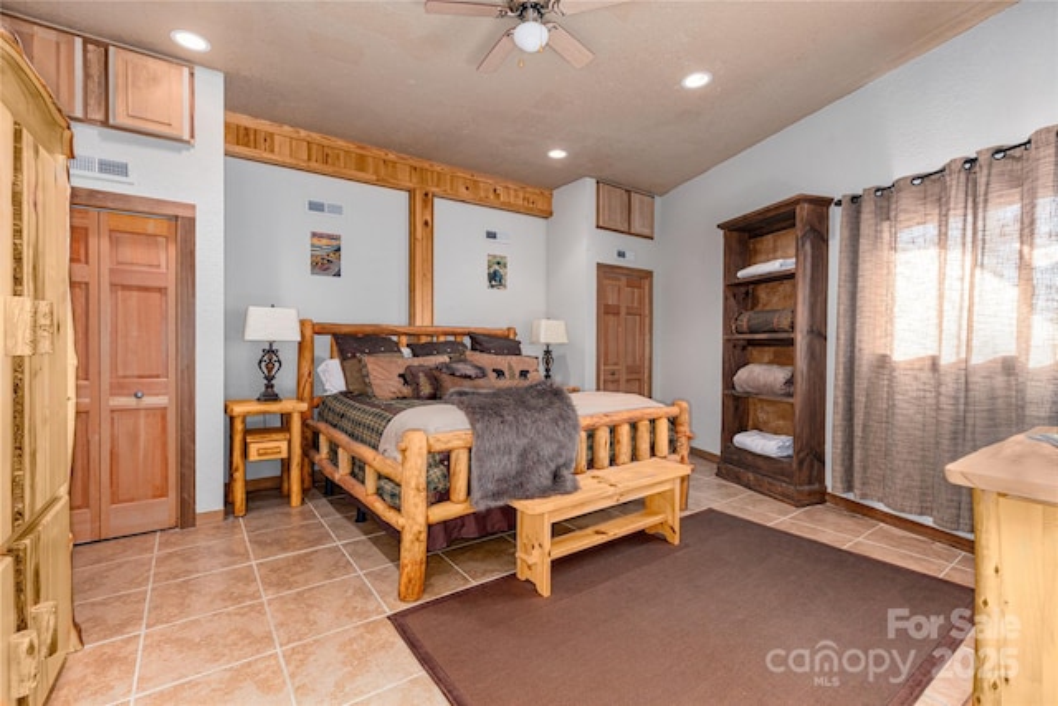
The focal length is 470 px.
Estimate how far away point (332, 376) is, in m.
3.87
